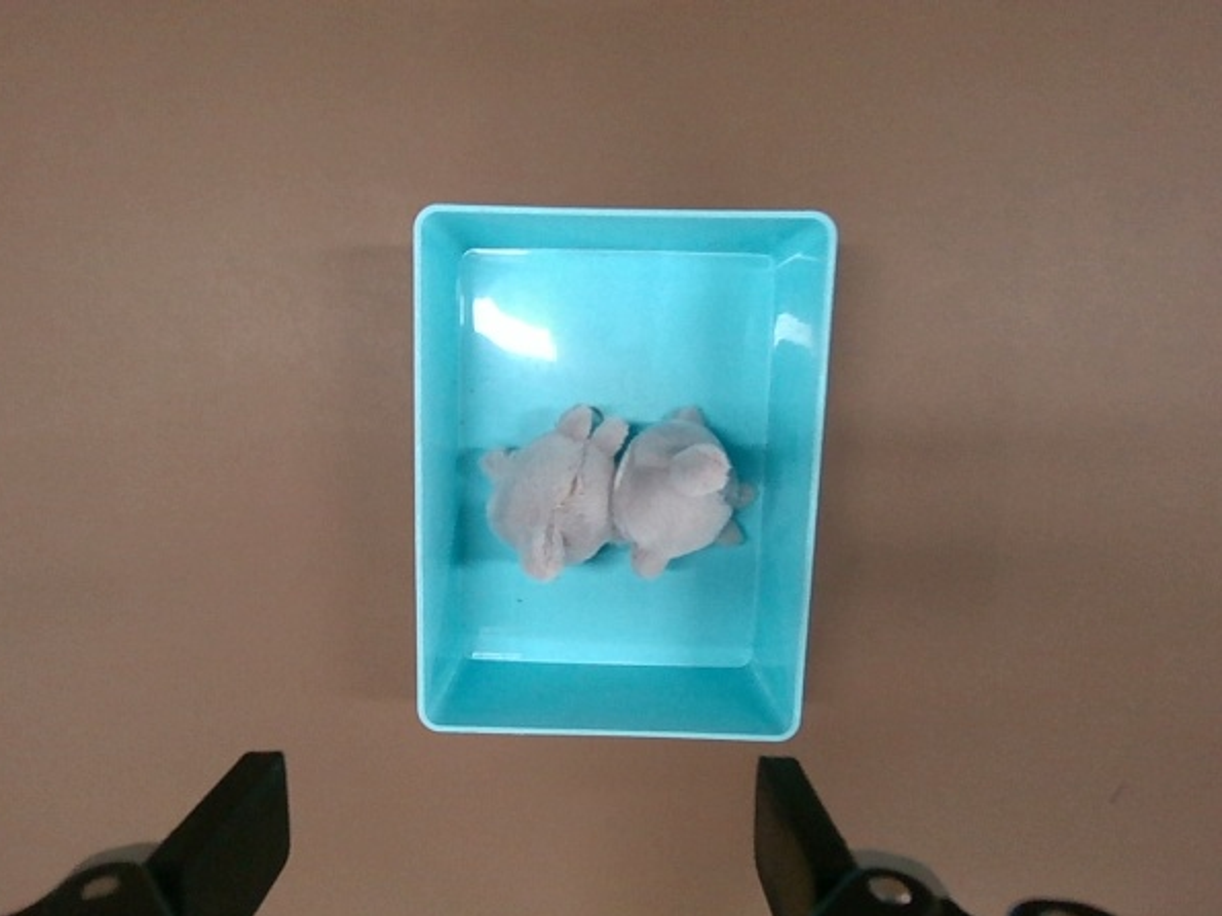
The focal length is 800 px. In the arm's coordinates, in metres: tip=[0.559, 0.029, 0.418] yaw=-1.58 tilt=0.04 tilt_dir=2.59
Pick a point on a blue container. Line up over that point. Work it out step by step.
Blue container: at (627, 313)
Going straight down, the gripper lands at: (568, 529)
Gap right in the image ≈ 0.043 m
Gap up in the image ≈ 0.142 m
Image right, in the arm's axes = (cos(yaw), sin(yaw)) = (cos(-1.58), sin(-1.58)) = (-0.009, -1.000)
Image up, in the arm's axes = (-sin(yaw), cos(yaw)) = (1.000, -0.009)
Move = gap right × image right + gap up × image up = 0.043 × (-0.009, -1.000) + 0.142 × (1.000, -0.009) = (0.142, -0.044) m
Goal = tip + move = (0.559, 0.029) + (0.142, -0.044) = (0.701, -0.015) m
Distance to move = √(0.142² + (-0.044)²) = 0.149 m
Lined up before the move (within 0.02 m)? 0.149 ≥ 0.02, so no
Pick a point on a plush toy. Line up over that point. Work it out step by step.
Plush toy: at (549, 508)
Going straight down, the gripper lands at: (568, 529)
Gap right in the image ≈ -0.012 m
Gap up in the image ≈ 0.014 m
Image right, in the arm's axes = (cos(yaw), sin(yaw)) = (cos(-1.58), sin(-1.58)) = (-0.009, -1.000)
Image up, in the arm's axes = (-sin(yaw), cos(yaw)) = (1.000, -0.009)
Move = gap right × image right + gap up × image up = -0.012 × (-0.009, -1.000) + 0.014 × (1.000, -0.009) = (0.014, 0.012) m
Goal = tip + move = (0.559, 0.029) + (0.014, 0.012) = (0.573, 0.041) m
Distance to move = √(0.014² + 0.012²) = 0.018 m
Lined up before the move (within 0.02 m)? 0.018 < 0.02, so yes
